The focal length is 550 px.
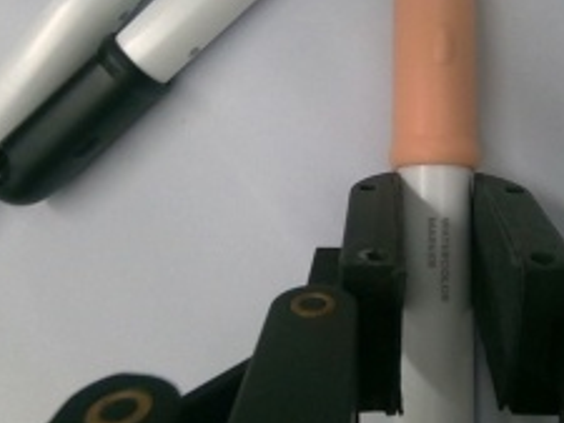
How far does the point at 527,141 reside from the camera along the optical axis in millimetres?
103

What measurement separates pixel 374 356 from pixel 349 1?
8.2cm

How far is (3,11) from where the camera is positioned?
0.160m

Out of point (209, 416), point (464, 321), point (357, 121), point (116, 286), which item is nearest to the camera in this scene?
point (209, 416)

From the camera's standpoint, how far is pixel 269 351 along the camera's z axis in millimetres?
62

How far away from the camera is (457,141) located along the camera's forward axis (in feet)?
0.281

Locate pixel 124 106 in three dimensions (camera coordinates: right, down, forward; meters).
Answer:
(-0.034, -0.024, 0.128)

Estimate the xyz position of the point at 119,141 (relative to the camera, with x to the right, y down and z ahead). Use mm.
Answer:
(-39, -18, 142)

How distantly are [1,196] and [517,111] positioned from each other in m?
0.117

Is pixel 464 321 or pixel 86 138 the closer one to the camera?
pixel 464 321

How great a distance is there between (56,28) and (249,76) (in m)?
0.047

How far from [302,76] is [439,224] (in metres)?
0.054

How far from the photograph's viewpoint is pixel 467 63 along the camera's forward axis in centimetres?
9.0

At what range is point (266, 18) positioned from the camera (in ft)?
0.420

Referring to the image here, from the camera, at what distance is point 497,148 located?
9.6 cm

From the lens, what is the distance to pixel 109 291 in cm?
14.0

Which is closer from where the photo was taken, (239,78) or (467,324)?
(467,324)

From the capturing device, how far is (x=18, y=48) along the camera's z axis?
0.457 ft

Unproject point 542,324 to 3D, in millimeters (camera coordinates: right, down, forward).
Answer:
(34, 15, 67)

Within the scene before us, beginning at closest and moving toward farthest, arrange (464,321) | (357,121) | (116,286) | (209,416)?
(209,416) → (464,321) → (357,121) → (116,286)

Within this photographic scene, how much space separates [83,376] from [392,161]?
0.093 m

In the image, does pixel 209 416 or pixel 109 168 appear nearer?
pixel 209 416

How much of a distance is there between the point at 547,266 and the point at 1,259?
136 mm
